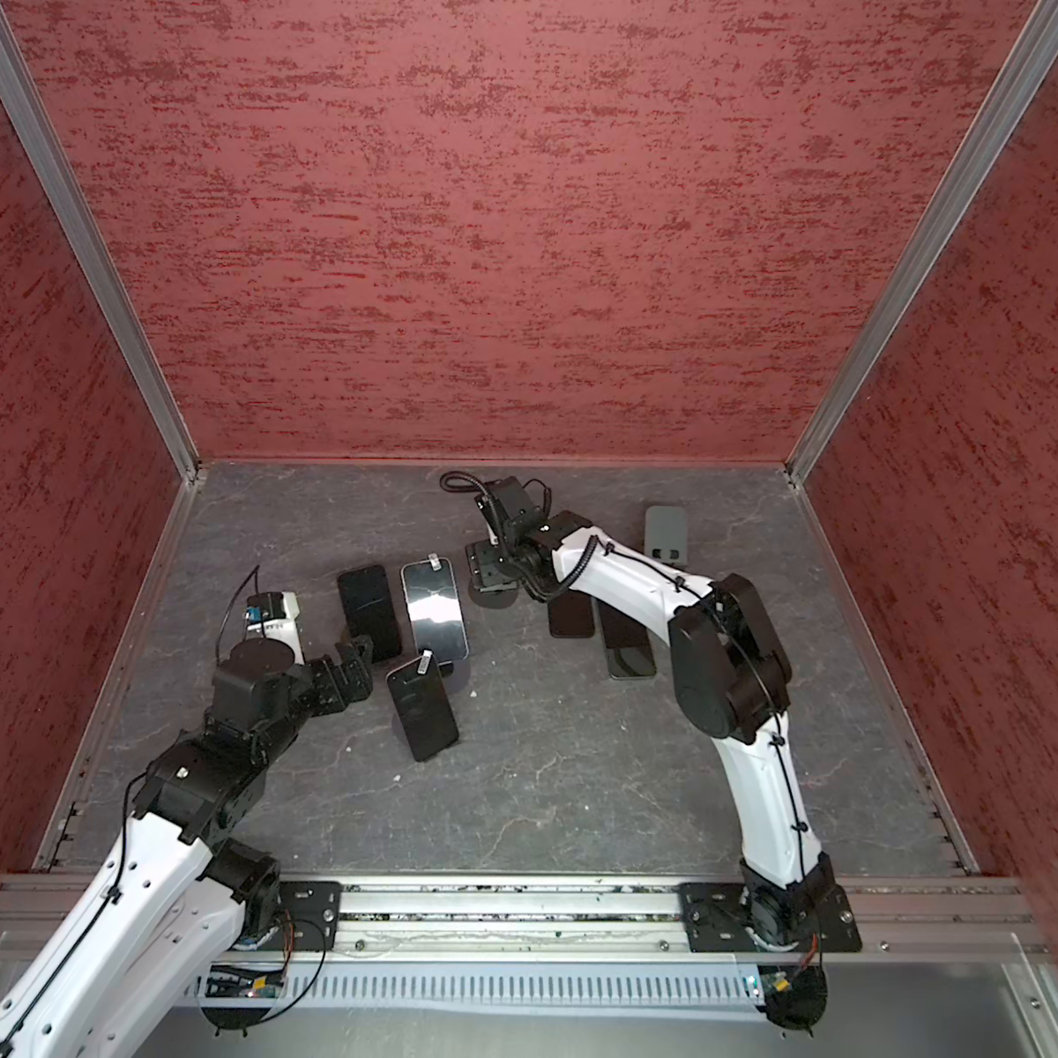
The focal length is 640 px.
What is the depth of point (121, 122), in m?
0.810
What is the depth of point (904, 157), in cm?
84.2
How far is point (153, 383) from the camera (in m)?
1.090
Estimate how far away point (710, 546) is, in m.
1.117
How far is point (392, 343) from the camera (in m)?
1.048
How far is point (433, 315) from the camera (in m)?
1.006
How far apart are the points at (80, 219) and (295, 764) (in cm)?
80.5
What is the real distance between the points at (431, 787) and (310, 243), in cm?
78.1
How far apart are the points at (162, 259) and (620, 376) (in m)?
0.749
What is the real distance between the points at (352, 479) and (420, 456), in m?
0.145
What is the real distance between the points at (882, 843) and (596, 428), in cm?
75.8
